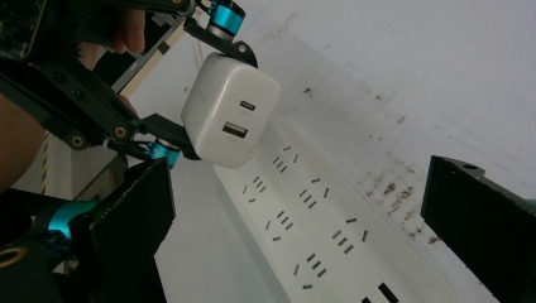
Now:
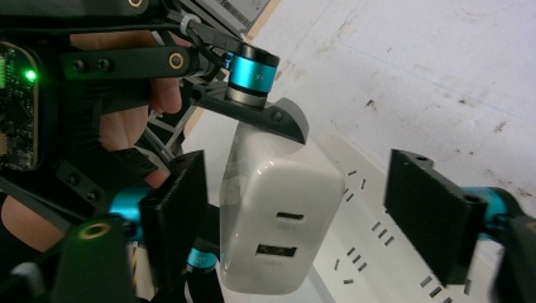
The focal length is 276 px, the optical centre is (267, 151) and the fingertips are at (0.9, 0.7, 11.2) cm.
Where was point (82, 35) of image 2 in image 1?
out of view
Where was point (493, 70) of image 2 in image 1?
[402, 75]
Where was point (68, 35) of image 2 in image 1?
out of view
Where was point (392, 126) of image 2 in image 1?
[323, 113]
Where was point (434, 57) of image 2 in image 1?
[361, 58]
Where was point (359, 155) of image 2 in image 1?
[294, 134]
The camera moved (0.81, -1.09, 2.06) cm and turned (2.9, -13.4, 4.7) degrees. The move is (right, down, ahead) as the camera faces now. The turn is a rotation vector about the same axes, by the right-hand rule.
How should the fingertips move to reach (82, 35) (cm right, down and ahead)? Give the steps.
In image 1: out of view, so can't triangulate
Estimated depth ≈ 8.7 cm
Right of the camera = (x - centre x) · depth / focal length = (82 - 267) · 8.7 / 276 = -5.8 cm
Down from the camera = (y - centre y) · depth / focal length = (35 - 151) · 8.7 / 276 = -3.7 cm
Offset = (right, down, depth) - fingertips = (-5.8, -3.7, 8.7) - (0.9, 0.7, 11.2) = (-6.7, -4.4, -2.5) cm
Is that point where the fingertips would close? no
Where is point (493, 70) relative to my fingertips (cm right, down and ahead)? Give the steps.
In image 1: (402, 75)
Lens distortion: small, but the point shifts too little to triangulate reliably
Estimated depth ≈ 19.6 cm
Right of the camera ≈ 16.2 cm
Down from the camera ≈ -5.8 cm
Offset = (right, down, depth) - fingertips = (16.2, -5.8, 19.6) - (0.9, 0.7, 11.2) = (15.3, -6.5, 8.4) cm
Is that point where the fingertips would close? no
